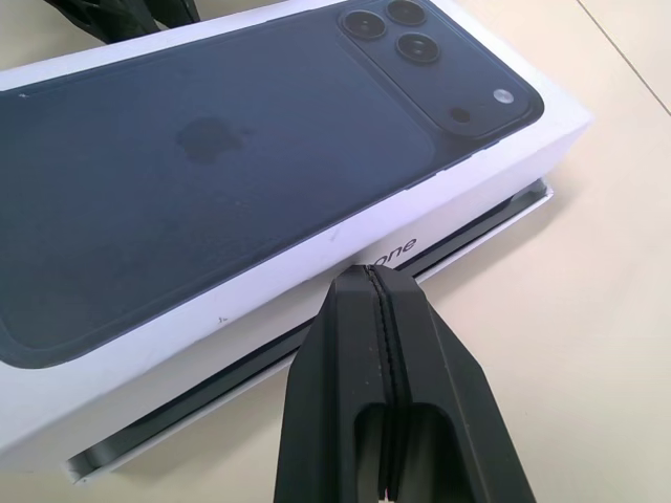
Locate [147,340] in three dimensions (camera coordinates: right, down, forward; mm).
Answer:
(-35, 17, 79)

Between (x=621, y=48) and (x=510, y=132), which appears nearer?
(x=510, y=132)

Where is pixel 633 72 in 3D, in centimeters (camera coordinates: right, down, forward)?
(15.7, -9.2, 21.1)

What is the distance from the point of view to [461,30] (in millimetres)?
140

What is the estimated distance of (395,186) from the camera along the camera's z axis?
103 millimetres

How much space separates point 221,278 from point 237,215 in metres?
0.016

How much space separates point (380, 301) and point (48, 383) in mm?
62

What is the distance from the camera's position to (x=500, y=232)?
15.9cm

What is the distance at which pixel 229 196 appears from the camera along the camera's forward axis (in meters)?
0.096

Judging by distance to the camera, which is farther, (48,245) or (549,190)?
(549,190)

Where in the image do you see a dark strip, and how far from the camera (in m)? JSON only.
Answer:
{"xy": [193, 407], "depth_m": 0.104}

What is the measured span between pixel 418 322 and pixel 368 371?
0.046 feet

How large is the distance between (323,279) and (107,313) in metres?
0.045

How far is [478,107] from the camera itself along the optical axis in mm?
121

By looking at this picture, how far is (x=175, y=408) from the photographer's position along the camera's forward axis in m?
0.102

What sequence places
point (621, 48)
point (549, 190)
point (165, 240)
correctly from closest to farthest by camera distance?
point (165, 240), point (549, 190), point (621, 48)

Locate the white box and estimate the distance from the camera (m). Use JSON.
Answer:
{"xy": [121, 453], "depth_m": 0.102}

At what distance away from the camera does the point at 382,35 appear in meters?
0.132

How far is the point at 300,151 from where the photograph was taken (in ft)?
0.343
